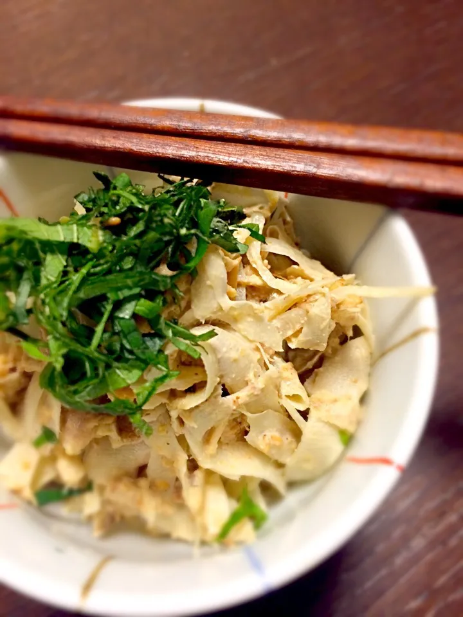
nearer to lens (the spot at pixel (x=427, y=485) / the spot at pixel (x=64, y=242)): The spot at pixel (x=64, y=242)
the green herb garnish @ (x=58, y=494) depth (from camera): 20.0 centimetres
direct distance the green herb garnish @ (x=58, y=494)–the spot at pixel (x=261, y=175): 9.7 centimetres
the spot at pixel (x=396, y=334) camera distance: 18.5 centimetres
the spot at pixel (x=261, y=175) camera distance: 19.2 centimetres
